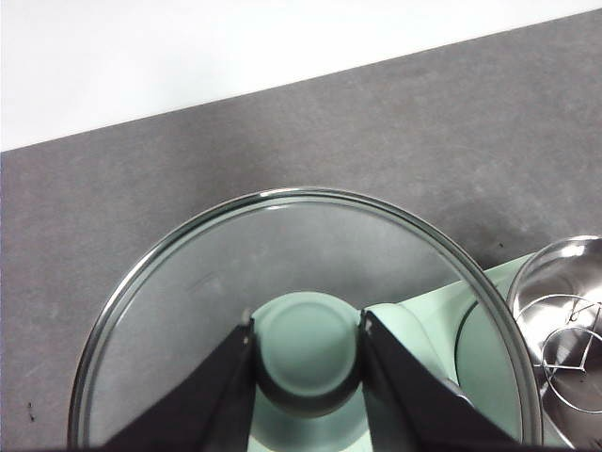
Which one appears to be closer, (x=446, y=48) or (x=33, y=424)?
(x=33, y=424)

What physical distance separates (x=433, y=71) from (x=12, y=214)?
20.39 inches

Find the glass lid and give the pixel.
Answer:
(301,311)

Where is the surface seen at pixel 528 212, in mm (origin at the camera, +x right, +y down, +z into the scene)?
(241, -15, 471)

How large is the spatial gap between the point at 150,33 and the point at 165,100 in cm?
9.2

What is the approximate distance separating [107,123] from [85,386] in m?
0.411

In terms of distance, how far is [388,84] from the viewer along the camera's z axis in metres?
0.548

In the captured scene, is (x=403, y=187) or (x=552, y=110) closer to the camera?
(x=403, y=187)

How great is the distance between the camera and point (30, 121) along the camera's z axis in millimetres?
446

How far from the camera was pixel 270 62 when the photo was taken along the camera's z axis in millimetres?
501

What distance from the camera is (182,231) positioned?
6.73 inches

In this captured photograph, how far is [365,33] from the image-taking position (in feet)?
1.710

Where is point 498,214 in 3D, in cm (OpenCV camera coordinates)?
(20.7, -1.3, 46.8)

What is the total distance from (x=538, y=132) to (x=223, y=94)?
387 mm

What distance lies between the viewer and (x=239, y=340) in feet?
0.339

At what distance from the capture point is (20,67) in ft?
1.272

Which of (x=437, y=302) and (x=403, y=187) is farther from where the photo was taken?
(x=403, y=187)

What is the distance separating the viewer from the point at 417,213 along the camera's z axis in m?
0.461
